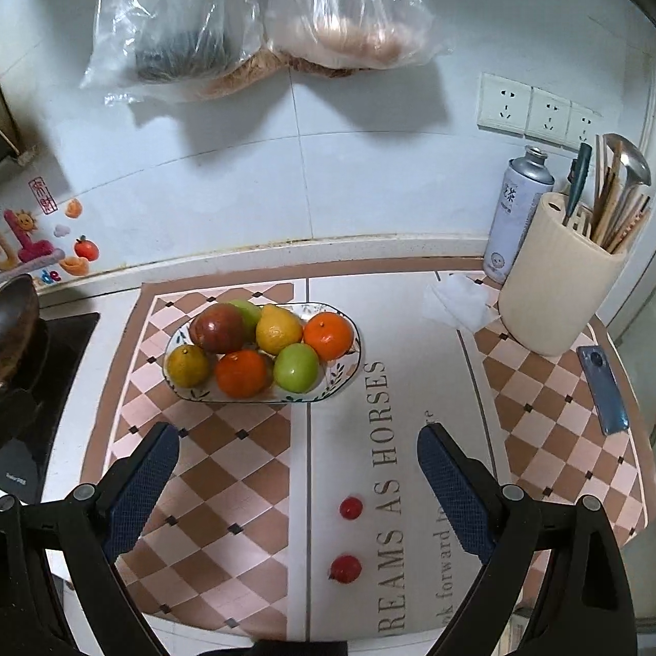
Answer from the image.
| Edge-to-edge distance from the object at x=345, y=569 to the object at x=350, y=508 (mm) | 41 |
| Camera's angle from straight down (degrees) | 38 |
